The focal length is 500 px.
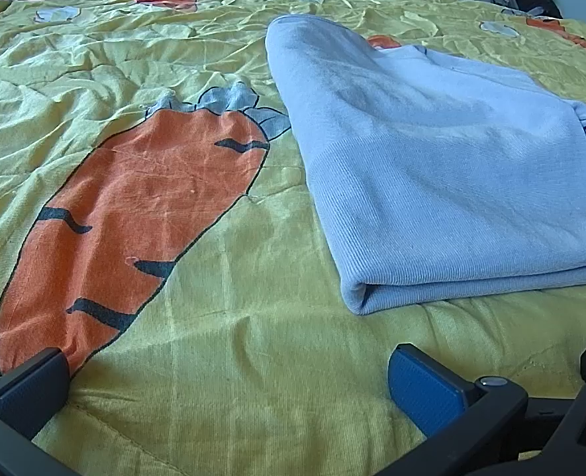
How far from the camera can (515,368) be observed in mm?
151

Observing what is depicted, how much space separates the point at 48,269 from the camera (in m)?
0.17

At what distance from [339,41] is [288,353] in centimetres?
25.6

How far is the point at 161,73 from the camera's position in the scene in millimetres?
335

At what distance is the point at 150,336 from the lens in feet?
0.50

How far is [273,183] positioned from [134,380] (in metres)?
0.12

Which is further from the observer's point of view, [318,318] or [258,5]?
[258,5]

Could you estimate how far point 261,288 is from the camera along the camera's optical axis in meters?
0.17

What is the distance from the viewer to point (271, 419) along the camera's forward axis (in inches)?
5.31

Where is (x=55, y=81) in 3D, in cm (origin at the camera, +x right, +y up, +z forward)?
(-17.1, 11.6, 31.9)

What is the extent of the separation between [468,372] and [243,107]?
0.20 m

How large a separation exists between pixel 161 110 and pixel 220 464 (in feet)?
0.70

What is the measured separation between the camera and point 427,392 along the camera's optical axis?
0.12m

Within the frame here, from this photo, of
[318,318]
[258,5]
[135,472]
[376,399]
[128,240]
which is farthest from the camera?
[258,5]

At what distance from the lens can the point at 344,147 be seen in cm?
19.9

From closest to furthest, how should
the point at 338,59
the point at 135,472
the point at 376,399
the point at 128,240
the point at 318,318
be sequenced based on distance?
the point at 135,472, the point at 376,399, the point at 318,318, the point at 128,240, the point at 338,59

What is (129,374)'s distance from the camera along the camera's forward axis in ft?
0.46

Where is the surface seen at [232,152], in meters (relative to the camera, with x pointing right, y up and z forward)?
(-0.031, 0.044, 0.250)

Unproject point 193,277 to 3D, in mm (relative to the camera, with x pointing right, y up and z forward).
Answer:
(-36, -14, 176)

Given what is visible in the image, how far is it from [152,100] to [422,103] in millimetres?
168

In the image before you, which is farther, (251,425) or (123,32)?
(123,32)

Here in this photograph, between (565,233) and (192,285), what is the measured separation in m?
0.15

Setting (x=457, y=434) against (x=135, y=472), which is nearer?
(x=457, y=434)
